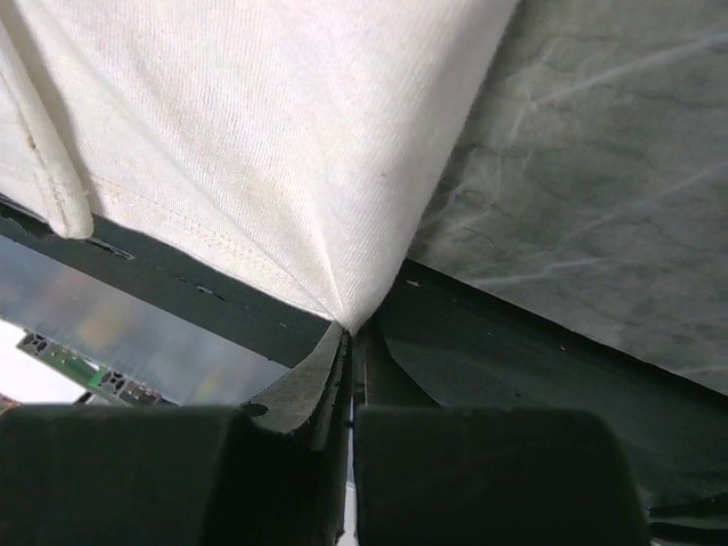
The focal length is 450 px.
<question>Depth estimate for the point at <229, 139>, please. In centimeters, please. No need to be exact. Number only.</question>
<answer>10</answer>
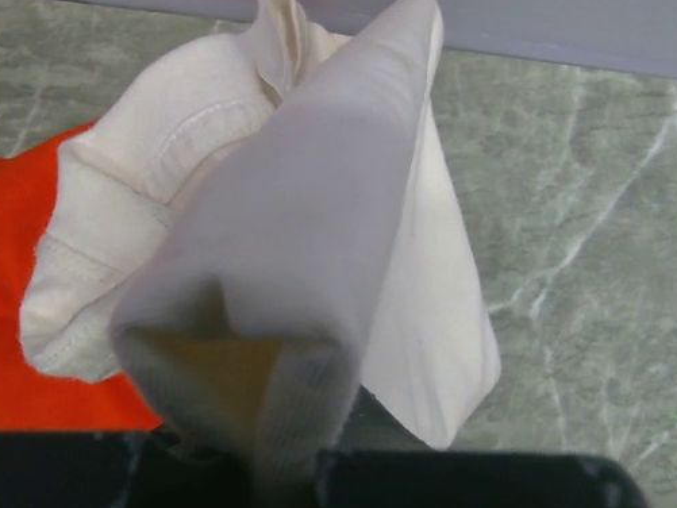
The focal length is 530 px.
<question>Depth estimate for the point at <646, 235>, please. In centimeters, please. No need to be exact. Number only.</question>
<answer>35</answer>
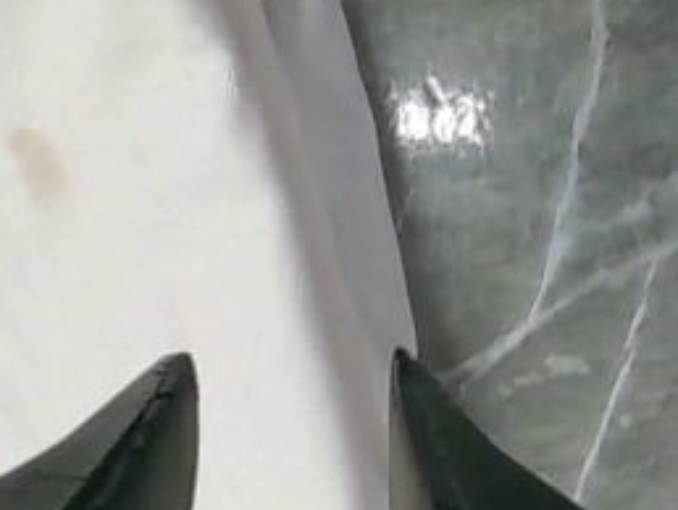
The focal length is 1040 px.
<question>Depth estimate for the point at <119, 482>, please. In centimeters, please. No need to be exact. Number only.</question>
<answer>10</answer>
